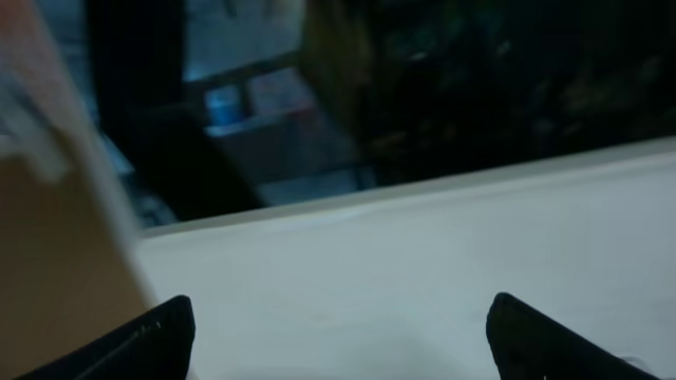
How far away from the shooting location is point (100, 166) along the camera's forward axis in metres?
0.623

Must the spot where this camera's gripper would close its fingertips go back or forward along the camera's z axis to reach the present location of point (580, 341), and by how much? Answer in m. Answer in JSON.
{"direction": "back", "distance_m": 0.031}

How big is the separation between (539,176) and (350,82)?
11.69 inches

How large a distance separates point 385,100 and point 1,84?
559 millimetres

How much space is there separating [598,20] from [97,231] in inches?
32.18

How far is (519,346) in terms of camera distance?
7.8cm

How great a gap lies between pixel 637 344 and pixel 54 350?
87.5 centimetres

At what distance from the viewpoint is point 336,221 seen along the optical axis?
1.832 feet

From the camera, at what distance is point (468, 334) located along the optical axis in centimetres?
56.6

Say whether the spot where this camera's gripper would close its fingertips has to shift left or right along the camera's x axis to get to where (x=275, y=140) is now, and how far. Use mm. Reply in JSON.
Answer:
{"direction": "left", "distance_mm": 104}

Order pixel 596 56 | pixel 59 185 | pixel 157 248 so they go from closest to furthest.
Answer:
pixel 596 56, pixel 59 185, pixel 157 248

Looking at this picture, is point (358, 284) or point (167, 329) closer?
point (167, 329)

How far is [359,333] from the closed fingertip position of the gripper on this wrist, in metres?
0.566

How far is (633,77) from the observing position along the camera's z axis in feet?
1.402

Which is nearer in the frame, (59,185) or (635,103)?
(635,103)

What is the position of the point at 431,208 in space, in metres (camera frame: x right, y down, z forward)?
(0.137, 0.028, 0.517)

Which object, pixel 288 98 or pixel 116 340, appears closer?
pixel 116 340

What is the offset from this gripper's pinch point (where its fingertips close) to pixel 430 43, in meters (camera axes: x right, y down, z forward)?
(0.121, -0.229, 0.360)

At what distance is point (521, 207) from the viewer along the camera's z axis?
1.597 ft

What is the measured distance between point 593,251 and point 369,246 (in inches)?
12.64

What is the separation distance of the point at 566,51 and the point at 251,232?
0.536 meters

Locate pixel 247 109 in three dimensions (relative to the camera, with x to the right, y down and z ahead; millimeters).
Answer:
(-147, -128, 542)

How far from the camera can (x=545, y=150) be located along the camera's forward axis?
479mm

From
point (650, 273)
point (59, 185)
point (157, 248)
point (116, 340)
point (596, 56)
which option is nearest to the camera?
point (116, 340)

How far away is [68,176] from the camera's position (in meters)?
0.566

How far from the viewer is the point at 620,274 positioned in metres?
0.482

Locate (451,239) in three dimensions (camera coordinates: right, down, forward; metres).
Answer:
(0.170, 0.075, 0.525)
